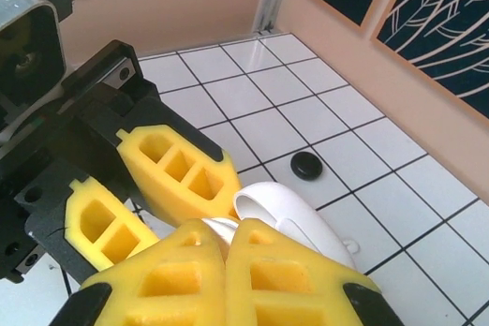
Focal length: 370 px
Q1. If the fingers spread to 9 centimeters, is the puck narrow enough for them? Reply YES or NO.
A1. YES

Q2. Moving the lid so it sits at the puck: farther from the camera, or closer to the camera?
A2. farther

